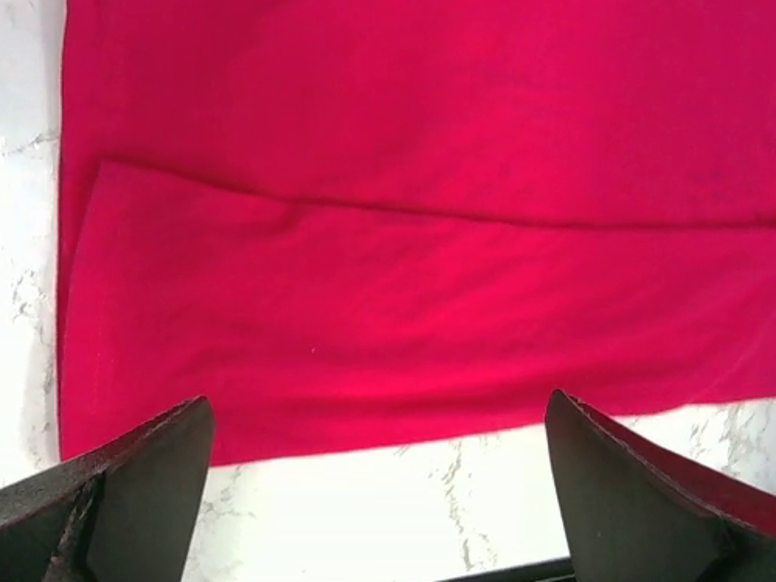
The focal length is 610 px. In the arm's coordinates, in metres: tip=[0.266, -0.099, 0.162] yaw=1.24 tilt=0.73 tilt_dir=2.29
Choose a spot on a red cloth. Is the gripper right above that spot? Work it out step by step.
Red cloth: at (385, 197)
Spot straight below the gripper: (249, 295)
Gap right in the picture ≈ 0.069 m
Gap up in the picture ≈ 0.043 m
Picture right, in the arm's axes = (cos(yaw), sin(yaw)) = (cos(1.24), sin(1.24)) = (0.325, 0.946)
Picture up, in the arm's axes = (-sin(yaw), cos(yaw)) = (-0.946, 0.325)
Move = gap right × picture right + gap up × picture up = 0.069 × (0.325, 0.946) + 0.043 × (-0.946, 0.325) = (-0.018, 0.079) m
Goal = tip + move = (0.266, -0.099) + (-0.018, 0.079) = (0.248, -0.020) m
Distance to move = √((-0.018)² + 0.079²) = 0.081 m
Lined up (within 0.02 m)? 0.081 ≥ 0.02, so no
